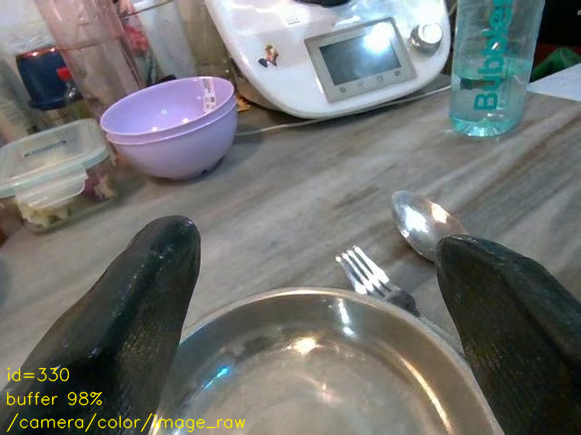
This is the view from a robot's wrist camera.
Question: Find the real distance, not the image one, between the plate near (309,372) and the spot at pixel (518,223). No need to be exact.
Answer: Best guess: 18 centimetres.

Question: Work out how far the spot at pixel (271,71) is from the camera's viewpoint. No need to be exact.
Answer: The spot at pixel (271,71) sits about 42 centimetres away.

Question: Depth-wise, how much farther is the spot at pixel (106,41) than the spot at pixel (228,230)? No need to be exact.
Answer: The spot at pixel (106,41) is farther by 10 centimetres.

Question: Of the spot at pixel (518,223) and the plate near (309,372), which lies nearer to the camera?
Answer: Going with the plate near (309,372).

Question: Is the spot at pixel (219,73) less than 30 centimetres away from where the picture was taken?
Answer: No.

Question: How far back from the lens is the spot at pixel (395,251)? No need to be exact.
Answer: 26 centimetres from the camera.

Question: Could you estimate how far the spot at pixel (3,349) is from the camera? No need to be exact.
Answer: The depth is 25 centimetres.

